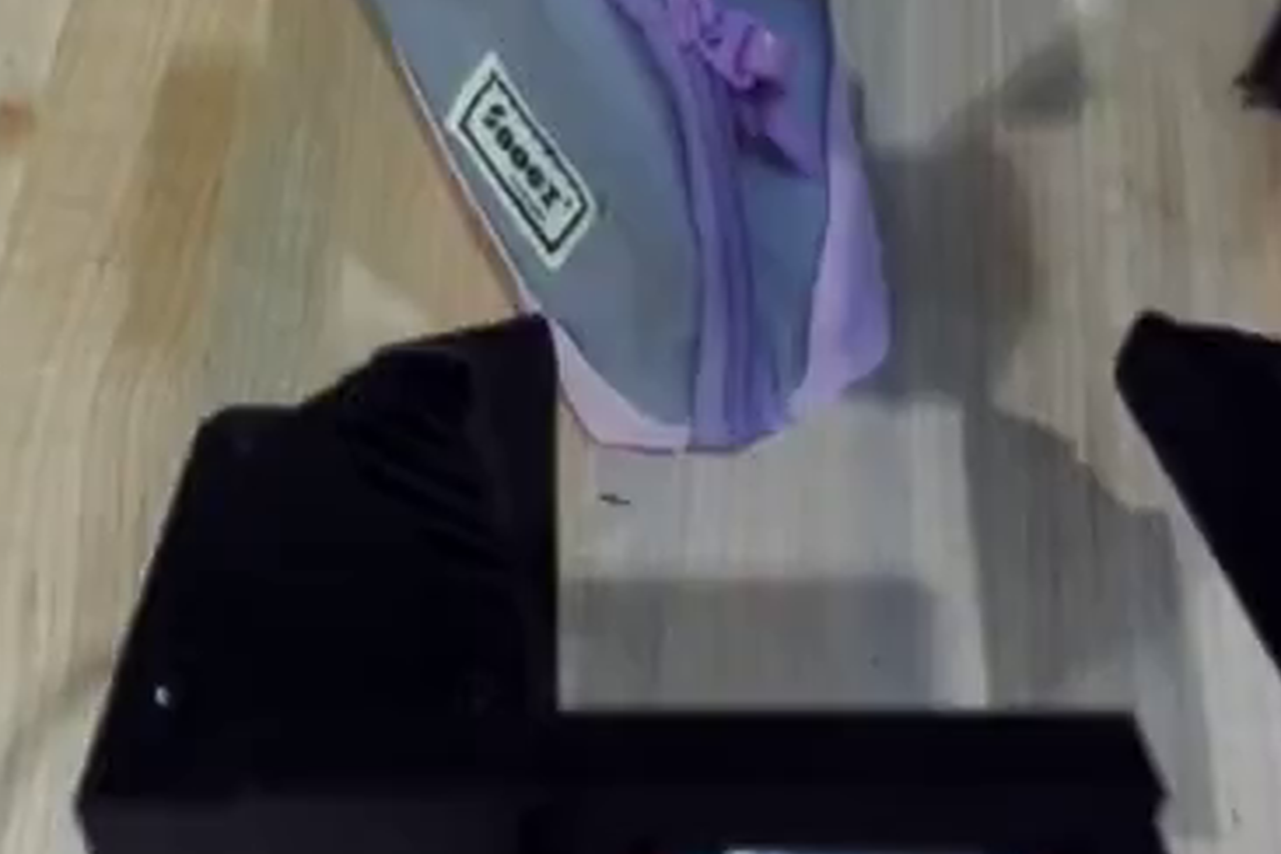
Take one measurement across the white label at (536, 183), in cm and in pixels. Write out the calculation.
True size ≈ 3.9 cm
Opposite edges: (465, 83), (577, 240)
Size in the image = √((577 − 465)² + (240 − 83)²) = 193 px
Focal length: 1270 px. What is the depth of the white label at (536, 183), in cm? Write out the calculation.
Distance from the camera = focal length × true size / size in the image = 1270 × 3.9 / 193 = 25.7 cm
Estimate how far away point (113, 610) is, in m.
0.265
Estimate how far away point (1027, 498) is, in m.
0.279
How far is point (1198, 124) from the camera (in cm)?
31.2
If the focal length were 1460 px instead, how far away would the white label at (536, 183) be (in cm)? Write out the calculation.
Distance from the camera = focal length × true size / size in the image = 1460 × 3.9 / 193 = 29.5 cm
